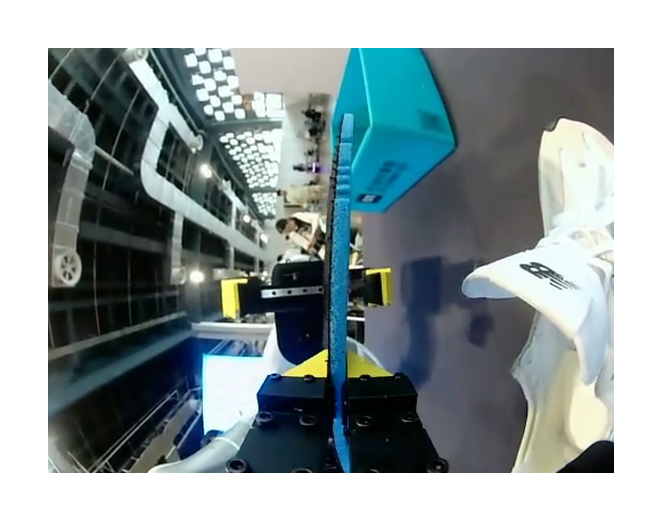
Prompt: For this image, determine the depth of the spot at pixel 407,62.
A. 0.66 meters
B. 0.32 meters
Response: B

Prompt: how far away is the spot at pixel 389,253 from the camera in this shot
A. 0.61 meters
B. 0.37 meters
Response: A

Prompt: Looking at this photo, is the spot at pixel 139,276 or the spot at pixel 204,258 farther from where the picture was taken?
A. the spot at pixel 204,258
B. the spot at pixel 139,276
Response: A

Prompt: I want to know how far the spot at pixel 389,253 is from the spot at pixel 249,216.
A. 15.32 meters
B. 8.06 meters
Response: B

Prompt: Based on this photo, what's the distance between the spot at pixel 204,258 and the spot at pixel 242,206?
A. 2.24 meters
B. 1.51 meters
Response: A

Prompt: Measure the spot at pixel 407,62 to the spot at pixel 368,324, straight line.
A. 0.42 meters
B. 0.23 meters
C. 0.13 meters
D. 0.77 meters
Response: D

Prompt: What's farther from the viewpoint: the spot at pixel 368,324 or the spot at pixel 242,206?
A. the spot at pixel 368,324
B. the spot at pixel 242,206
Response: B

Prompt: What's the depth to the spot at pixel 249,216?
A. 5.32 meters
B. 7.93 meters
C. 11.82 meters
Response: B

